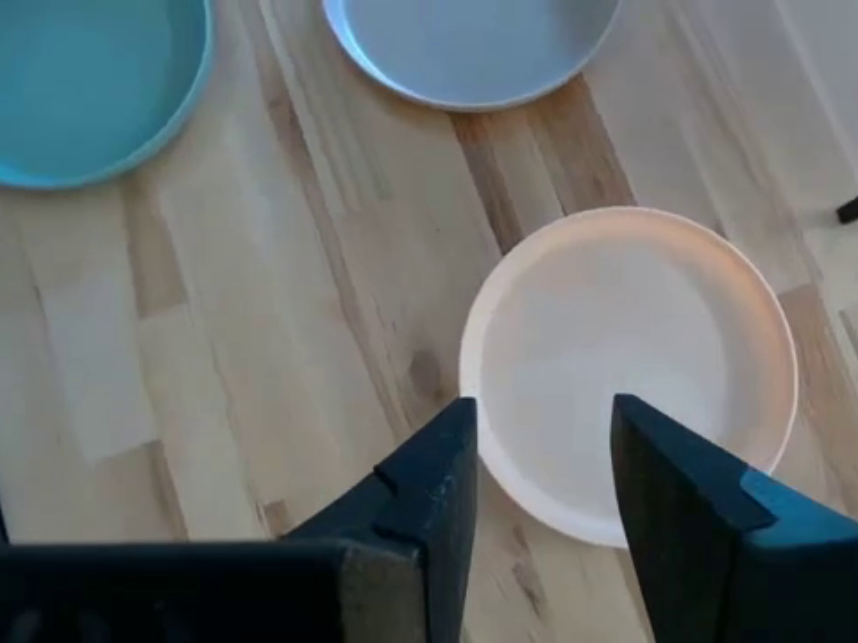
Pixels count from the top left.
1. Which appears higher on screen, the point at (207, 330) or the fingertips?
the point at (207, 330)
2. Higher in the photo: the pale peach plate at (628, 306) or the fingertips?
the pale peach plate at (628, 306)
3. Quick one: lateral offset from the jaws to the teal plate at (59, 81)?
28.0 cm left
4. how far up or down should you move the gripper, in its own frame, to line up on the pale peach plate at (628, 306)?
5.5 cm down
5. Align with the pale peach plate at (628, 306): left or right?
right
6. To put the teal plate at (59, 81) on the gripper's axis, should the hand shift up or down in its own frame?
up
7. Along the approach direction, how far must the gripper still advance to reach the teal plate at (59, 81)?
28.9 cm
